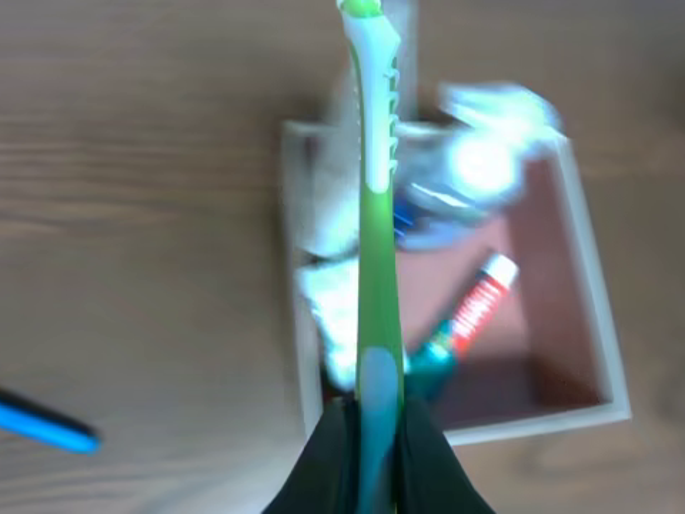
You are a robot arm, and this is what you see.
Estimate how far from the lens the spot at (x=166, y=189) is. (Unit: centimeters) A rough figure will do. Looks like 35 cm.
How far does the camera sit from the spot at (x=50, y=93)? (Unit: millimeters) Somewhere near 359 mm.
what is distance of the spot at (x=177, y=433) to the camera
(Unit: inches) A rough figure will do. Estimated at 12 in.
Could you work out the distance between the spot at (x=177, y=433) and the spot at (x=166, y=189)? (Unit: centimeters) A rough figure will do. Roughly 17 cm.
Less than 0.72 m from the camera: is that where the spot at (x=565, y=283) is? Yes.
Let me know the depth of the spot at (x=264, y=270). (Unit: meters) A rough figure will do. It's about 0.35 m away.
